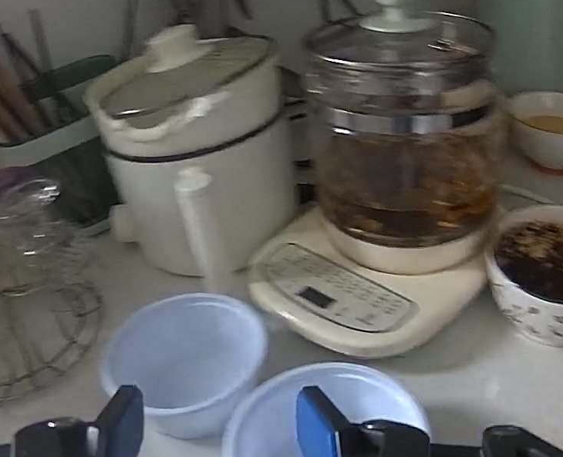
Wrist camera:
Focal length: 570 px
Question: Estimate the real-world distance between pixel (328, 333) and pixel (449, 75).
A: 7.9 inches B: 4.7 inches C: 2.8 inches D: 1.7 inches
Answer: A

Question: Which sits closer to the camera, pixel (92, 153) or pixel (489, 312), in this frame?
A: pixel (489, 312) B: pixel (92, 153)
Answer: A

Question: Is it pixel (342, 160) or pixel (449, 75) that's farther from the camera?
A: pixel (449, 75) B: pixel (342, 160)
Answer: B

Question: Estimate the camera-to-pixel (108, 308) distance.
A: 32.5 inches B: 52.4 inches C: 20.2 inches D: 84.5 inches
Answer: C

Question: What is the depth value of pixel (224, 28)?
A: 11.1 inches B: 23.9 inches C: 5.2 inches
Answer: B

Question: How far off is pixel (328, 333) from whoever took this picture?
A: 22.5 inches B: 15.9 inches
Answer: B

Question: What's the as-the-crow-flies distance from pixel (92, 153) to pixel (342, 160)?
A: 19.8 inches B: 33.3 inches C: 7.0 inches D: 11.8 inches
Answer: D

